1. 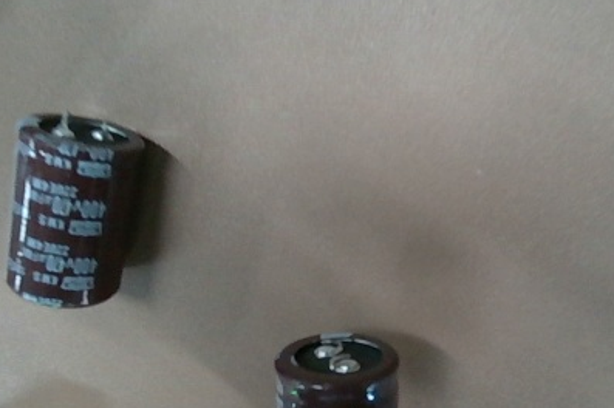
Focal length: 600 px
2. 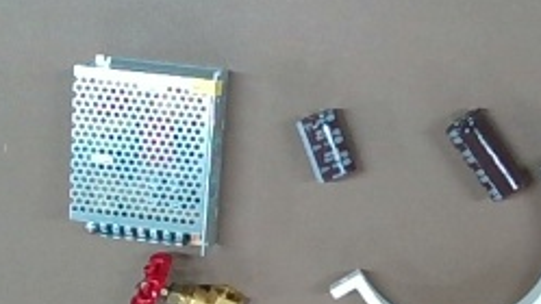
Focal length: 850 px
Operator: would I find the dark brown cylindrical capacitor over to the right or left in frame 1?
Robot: Left.
